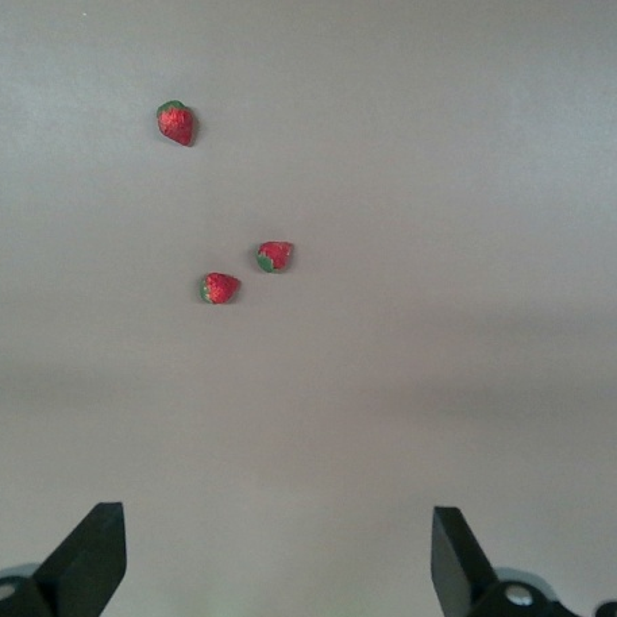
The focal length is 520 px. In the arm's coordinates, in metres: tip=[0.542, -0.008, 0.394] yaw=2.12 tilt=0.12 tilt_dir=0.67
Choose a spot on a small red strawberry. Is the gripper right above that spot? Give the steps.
Small red strawberry: pixel (174, 115)
Going straight down, the gripper lands at: (298, 296)
Error right in the picture ≈ -0.109 m
Error up in the picture ≈ 0.176 m
Picture right, in the arm's axes = (cos(yaw), sin(yaw)) = (cos(2.12), sin(2.12)) = (-0.522, 0.853)
Picture up, in the arm's axes = (-sin(yaw), cos(yaw)) = (-0.853, -0.522)
Move = error right × picture right + error up × picture up = -0.109 × (-0.522, 0.853) + 0.176 × (-0.853, -0.522) = (-0.093, -0.185) m
Goal = tip + move = (0.542, -0.008) + (-0.093, -0.185) = (0.449, -0.193) m
Distance to move = √((-0.093)² + (-0.185)²) = 0.207 m
Lined up (within 0.02 m)? 0.207 ≥ 0.02, so no
